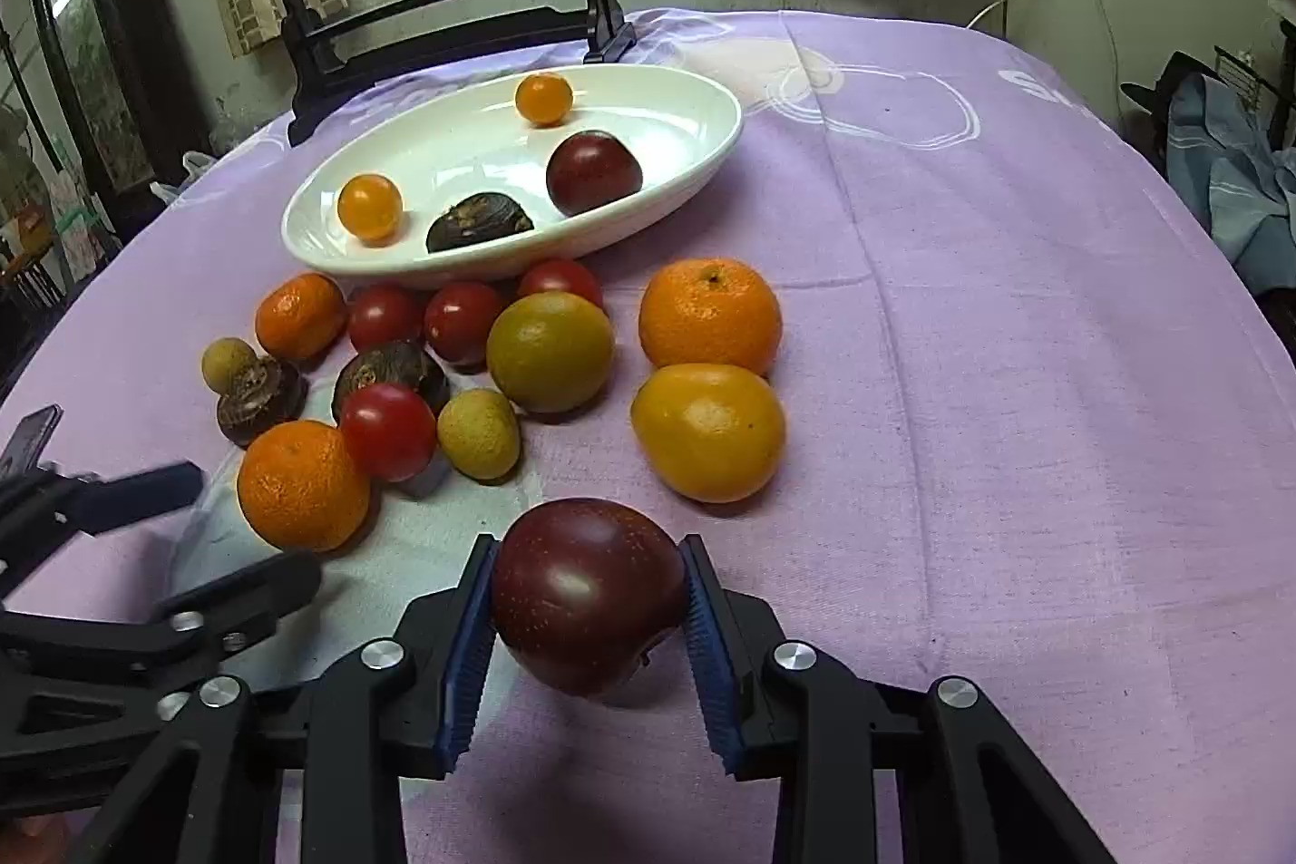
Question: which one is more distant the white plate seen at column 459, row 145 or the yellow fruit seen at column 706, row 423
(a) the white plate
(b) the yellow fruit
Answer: a

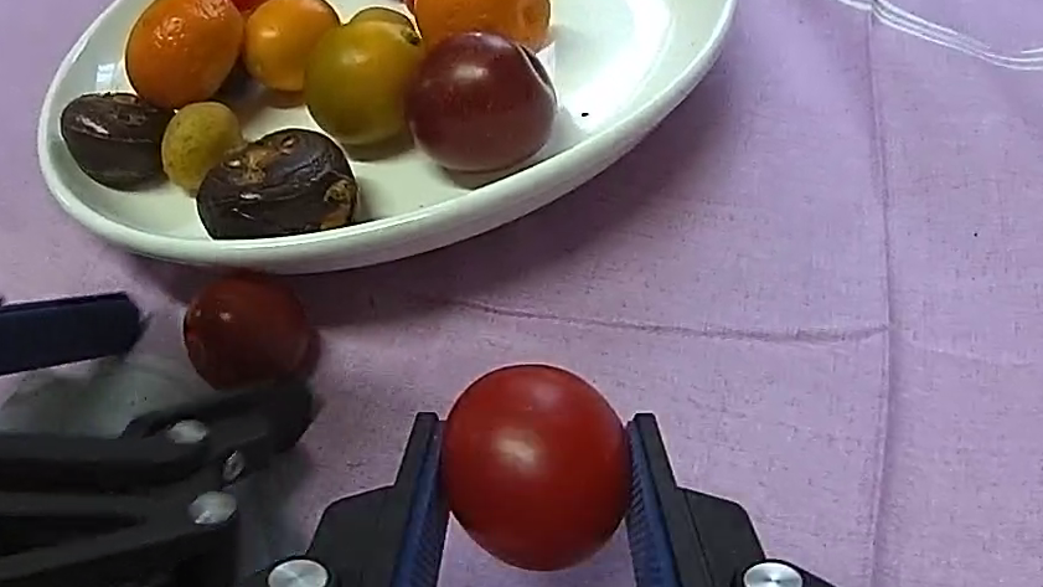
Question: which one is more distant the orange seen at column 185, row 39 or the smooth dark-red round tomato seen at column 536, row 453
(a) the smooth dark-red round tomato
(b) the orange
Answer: b

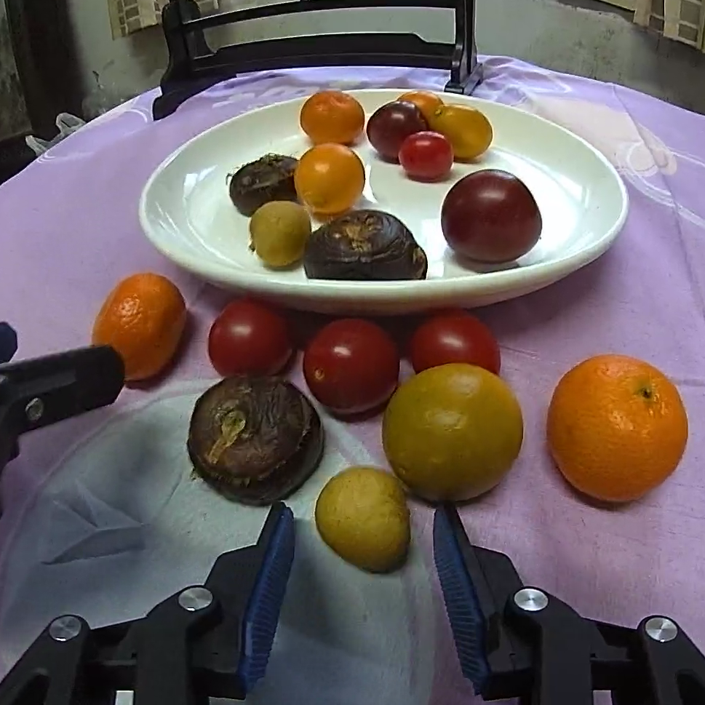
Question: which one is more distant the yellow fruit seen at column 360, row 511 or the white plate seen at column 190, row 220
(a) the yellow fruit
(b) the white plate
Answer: b

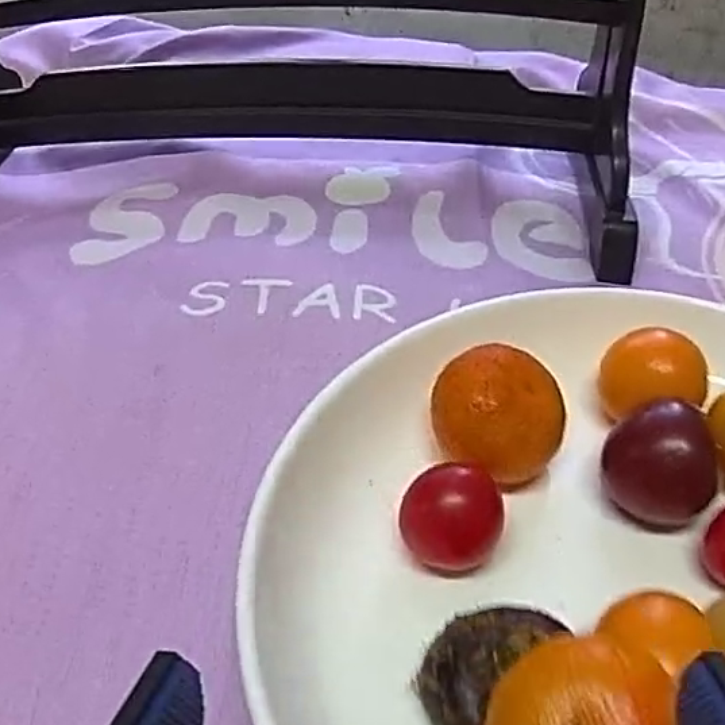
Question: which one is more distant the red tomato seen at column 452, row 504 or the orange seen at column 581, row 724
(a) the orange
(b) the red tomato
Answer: b

